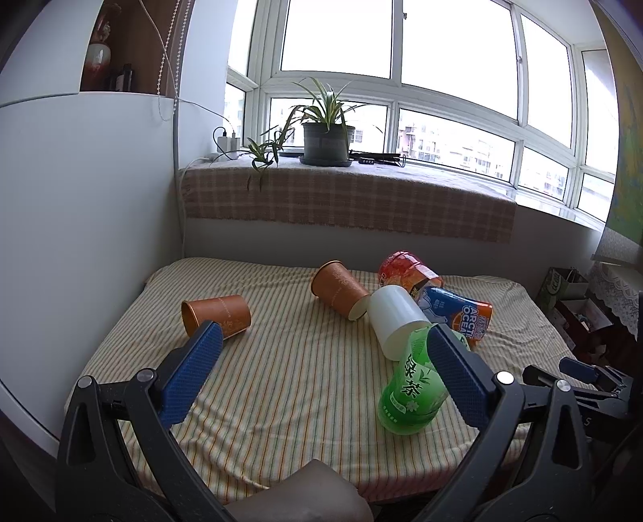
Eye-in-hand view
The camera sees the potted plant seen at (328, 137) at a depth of 0.584 metres.
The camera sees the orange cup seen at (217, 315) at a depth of 0.285 metres.
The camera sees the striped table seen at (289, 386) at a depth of 0.260 metres.
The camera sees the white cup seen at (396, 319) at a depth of 0.289 metres.
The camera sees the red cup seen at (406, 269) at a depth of 0.390 metres.
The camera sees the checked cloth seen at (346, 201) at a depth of 0.560 metres.
